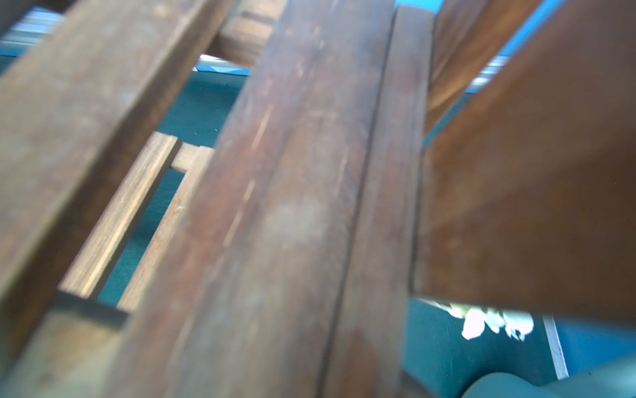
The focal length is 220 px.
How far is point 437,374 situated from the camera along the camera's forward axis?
0.879 ft

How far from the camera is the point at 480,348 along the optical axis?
0.279m

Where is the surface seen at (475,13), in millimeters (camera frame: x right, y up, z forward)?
(41, 42, 57)

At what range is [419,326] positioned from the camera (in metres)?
0.282

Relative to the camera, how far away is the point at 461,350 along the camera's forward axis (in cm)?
27.8

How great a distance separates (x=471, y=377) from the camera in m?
0.270

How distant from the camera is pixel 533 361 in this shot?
280 mm

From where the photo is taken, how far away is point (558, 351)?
11.31 inches

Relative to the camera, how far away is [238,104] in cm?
5.6

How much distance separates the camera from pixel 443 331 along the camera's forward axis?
0.282 metres
